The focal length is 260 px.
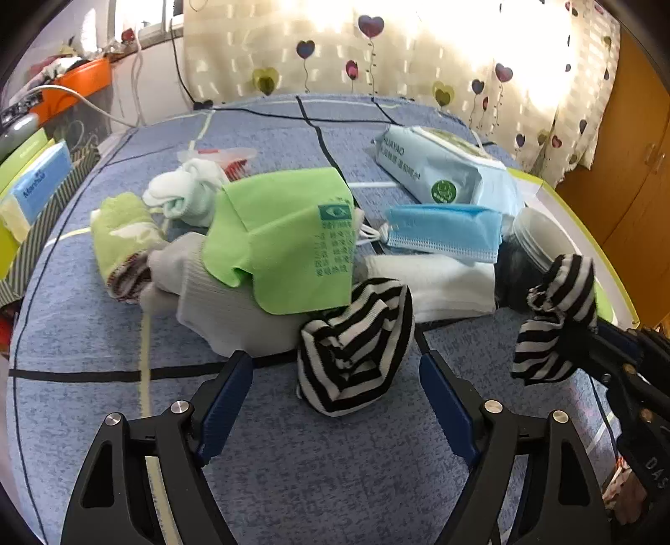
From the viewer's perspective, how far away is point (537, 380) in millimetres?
92

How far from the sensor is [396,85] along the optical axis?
466 mm

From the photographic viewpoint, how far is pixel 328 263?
0.410ft

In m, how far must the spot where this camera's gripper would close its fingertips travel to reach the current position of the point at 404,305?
0.044

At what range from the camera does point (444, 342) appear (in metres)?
0.149

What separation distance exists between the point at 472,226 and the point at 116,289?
0.221 m

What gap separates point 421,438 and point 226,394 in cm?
10.0

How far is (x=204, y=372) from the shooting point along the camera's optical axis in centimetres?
12.2

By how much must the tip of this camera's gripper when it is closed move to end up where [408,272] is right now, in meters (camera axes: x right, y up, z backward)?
(0.044, 0.042, -0.018)

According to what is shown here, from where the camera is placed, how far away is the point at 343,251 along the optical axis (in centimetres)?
12.7

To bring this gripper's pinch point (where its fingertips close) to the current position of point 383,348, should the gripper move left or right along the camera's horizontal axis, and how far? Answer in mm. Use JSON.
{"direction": "right", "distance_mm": 25}

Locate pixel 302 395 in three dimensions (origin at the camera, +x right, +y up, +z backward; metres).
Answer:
(-0.015, -0.053, -0.115)

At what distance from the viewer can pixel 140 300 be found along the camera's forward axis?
0.341 ft

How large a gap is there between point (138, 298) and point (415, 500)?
0.204 m

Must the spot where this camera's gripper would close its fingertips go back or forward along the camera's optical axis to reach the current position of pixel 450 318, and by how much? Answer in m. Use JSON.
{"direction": "forward", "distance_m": 0.028}

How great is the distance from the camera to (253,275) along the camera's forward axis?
106 millimetres

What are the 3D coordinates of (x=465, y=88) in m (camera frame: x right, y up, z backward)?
(0.341, 0.509, -0.458)

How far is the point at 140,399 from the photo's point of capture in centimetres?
10.4

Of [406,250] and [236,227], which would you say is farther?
[406,250]

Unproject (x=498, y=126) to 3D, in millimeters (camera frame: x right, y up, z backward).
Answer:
(536, 516, -595)

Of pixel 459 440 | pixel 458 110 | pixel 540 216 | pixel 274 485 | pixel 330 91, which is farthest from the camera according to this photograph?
pixel 458 110

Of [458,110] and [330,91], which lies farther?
[458,110]

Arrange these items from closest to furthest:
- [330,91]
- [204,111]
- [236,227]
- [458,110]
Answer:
[236,227], [204,111], [330,91], [458,110]

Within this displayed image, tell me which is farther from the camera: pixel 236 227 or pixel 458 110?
pixel 458 110

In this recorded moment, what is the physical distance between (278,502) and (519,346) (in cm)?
13.7

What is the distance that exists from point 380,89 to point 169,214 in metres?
0.592

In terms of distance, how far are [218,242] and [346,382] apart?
88 mm
